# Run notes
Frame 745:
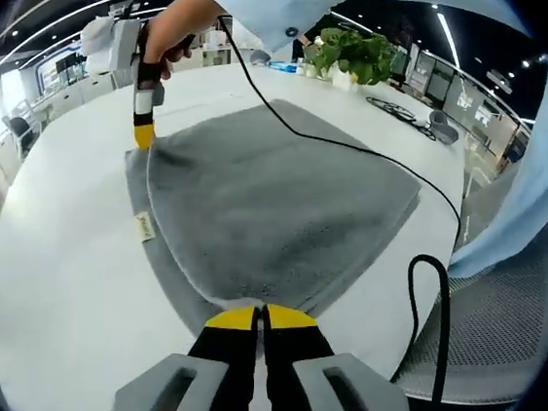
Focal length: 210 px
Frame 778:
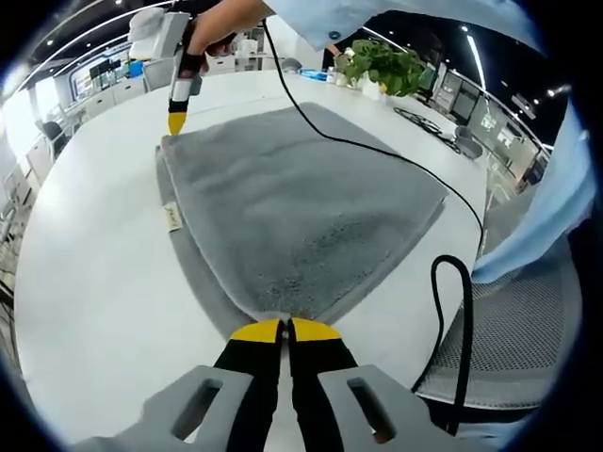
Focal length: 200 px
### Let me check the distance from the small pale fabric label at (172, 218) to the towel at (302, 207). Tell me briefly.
13.2 cm

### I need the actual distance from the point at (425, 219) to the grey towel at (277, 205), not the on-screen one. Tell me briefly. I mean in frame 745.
Roughly 22.4 cm.

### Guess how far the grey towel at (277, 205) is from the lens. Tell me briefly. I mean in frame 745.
About 22.1 cm from the camera.

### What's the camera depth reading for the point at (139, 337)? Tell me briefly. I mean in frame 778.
That's 10.2 cm.

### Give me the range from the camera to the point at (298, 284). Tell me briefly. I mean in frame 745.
I'd estimate 16.2 cm.

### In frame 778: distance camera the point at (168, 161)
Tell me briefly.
About 22.1 cm.

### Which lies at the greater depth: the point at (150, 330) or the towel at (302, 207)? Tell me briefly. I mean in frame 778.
The towel at (302, 207) lies farther out.

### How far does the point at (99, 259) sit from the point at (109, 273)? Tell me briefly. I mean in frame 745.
Roughly 2.3 cm in a straight line.

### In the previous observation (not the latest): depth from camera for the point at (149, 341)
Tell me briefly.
Depth: 11.0 cm.

